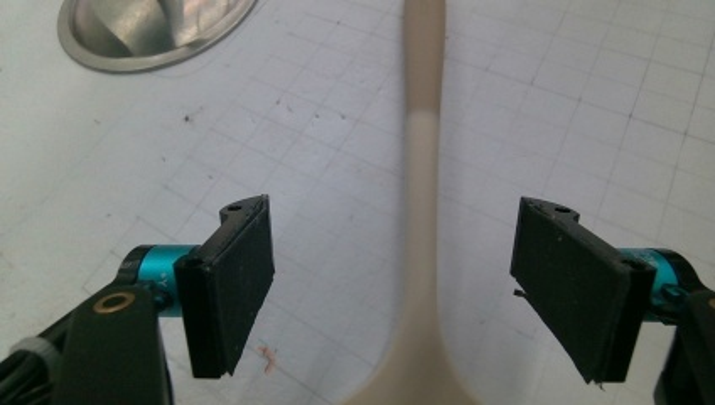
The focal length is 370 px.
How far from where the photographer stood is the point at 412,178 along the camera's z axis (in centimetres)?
17.5

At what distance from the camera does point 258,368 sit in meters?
0.15

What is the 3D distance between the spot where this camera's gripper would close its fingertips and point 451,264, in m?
0.06

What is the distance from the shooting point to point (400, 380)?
0.457 feet

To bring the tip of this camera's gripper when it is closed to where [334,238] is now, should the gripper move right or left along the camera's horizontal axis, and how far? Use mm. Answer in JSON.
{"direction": "left", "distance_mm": 20}

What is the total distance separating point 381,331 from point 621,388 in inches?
3.47

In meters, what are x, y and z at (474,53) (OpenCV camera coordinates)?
(0.065, -0.083, 0.202)

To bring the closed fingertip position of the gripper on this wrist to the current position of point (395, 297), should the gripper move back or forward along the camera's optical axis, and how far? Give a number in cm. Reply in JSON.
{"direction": "forward", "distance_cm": 4.0}

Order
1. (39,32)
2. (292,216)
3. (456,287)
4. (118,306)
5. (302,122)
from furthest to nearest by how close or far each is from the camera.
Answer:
(39,32), (302,122), (292,216), (456,287), (118,306)

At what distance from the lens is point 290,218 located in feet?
0.57

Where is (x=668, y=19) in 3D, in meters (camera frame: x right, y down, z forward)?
(0.169, -0.099, 0.198)

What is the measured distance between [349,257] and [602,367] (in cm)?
10.6

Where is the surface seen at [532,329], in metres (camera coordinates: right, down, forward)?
(0.068, 0.050, 0.142)

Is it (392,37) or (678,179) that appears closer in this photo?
(678,179)

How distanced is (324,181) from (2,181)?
185 mm

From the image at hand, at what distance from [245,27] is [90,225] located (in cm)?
14.7

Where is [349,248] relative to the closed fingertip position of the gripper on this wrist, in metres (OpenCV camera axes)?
(-0.013, 0.013, 0.051)

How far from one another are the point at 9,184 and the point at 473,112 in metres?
0.26

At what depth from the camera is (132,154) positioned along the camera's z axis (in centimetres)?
20.1

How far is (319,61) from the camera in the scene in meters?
0.21

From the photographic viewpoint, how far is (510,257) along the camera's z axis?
15.5cm

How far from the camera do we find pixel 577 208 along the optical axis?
6.31 inches

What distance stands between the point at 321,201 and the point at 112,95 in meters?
0.15

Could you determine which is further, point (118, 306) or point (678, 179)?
point (678, 179)

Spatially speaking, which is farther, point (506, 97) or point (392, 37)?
point (392, 37)

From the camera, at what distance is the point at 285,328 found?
0.15m

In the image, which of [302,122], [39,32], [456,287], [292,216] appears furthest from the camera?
[39,32]
